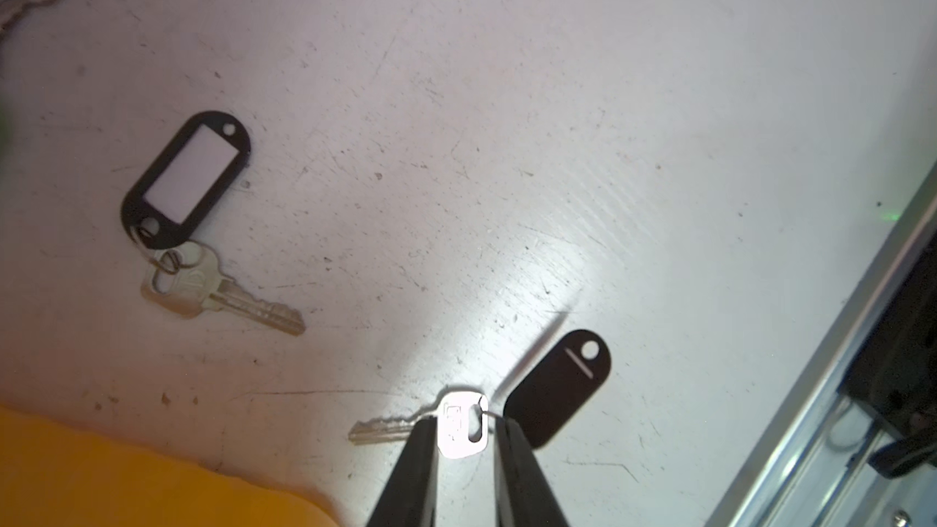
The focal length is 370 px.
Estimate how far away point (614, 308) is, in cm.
15.4
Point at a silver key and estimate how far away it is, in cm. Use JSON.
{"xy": [462, 423], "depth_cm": 14.5}
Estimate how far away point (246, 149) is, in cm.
12.4
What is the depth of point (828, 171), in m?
0.17
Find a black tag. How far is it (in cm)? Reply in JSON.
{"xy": [559, 386], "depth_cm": 15.2}
